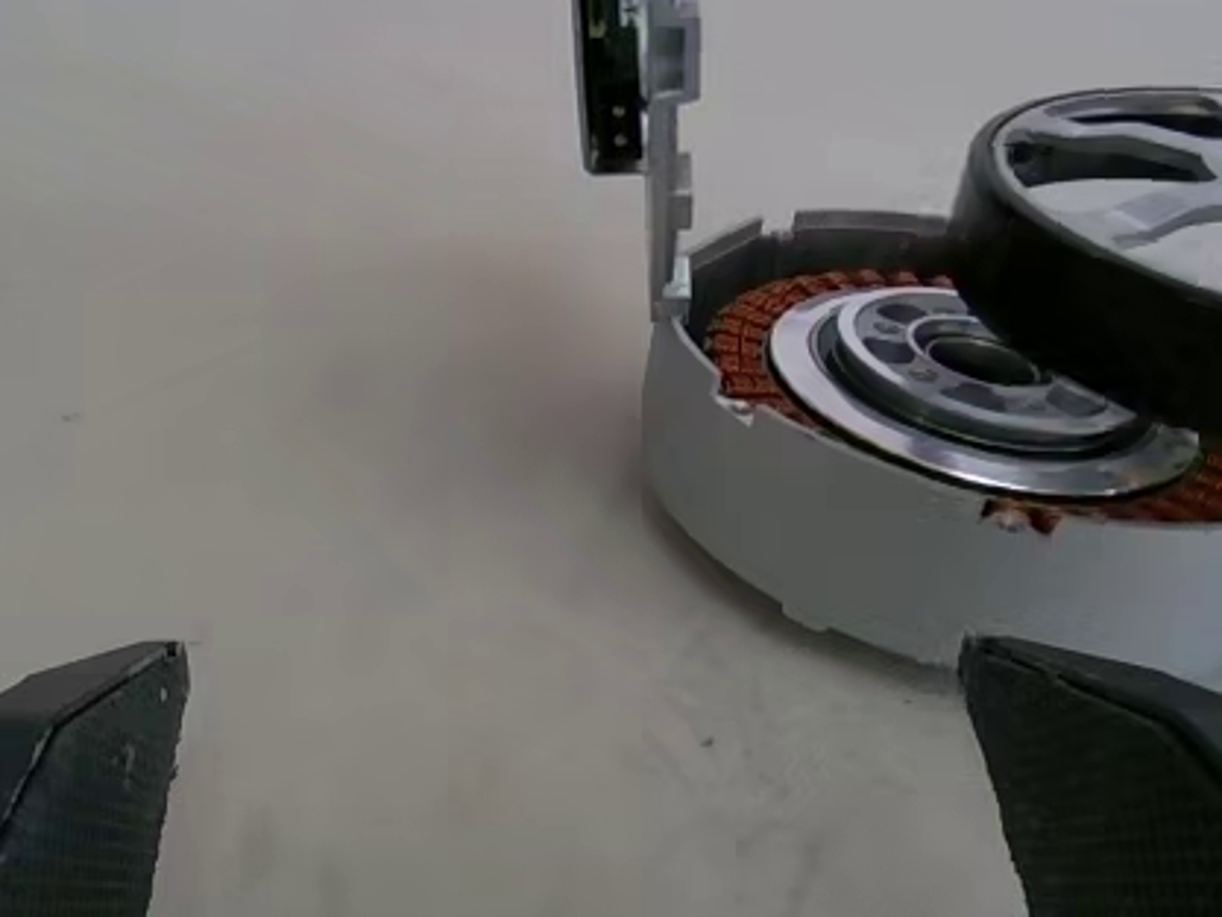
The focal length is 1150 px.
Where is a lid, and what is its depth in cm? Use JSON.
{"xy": [634, 27], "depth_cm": 13.0}
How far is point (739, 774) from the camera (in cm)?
13.5
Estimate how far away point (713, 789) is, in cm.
13.3
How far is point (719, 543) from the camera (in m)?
0.157
